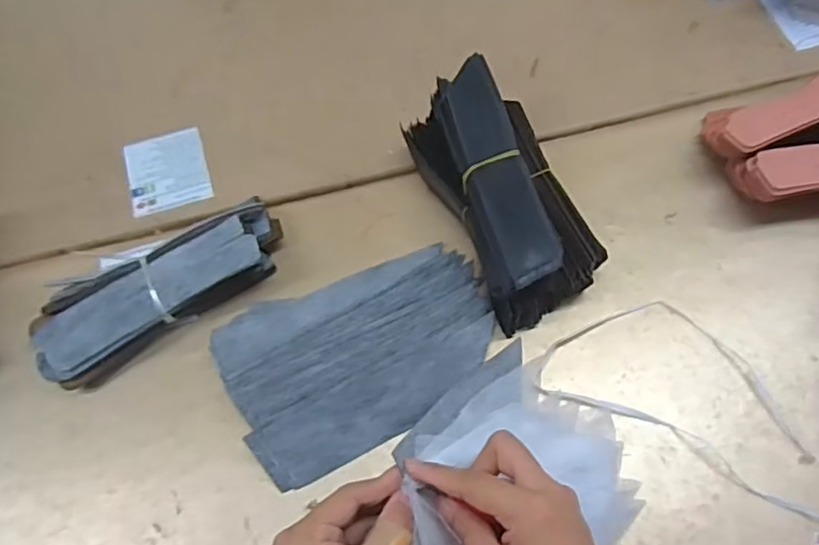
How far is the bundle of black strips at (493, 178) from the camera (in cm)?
53.8
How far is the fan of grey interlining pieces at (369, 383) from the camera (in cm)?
51.5
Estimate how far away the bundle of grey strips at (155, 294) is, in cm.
53.0
